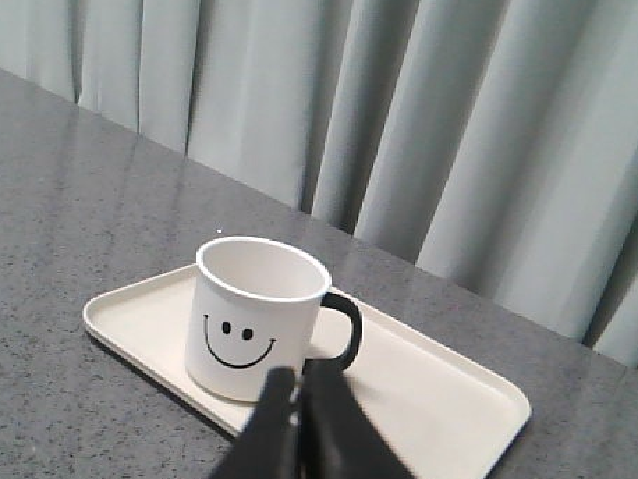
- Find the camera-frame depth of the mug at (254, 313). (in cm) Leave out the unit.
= 43.4
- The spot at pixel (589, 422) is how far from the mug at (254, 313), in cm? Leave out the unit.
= 30.1
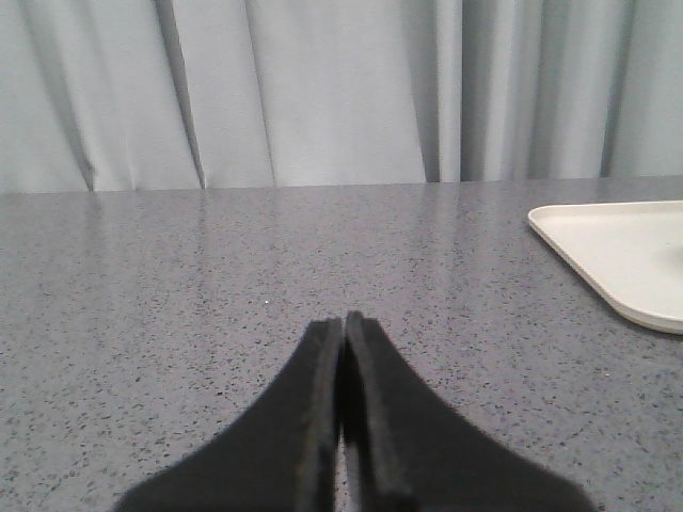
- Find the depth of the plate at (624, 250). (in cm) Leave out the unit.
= 41.8
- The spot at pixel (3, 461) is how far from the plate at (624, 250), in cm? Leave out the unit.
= 42.5
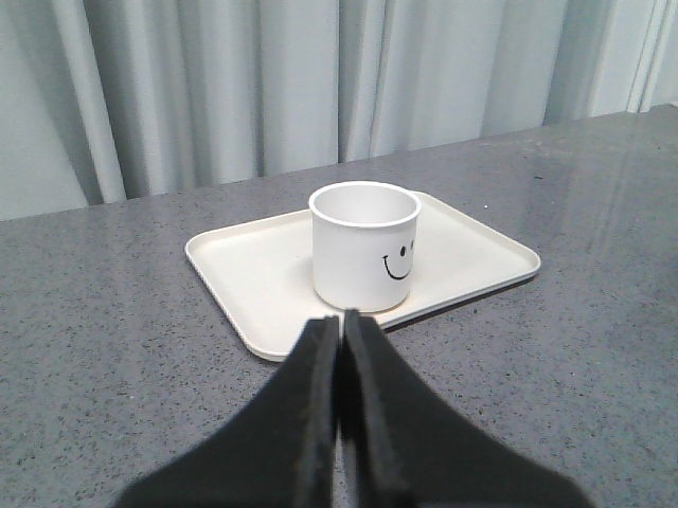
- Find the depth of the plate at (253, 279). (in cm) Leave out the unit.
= 47.9
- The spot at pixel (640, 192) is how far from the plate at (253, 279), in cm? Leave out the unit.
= 54.3
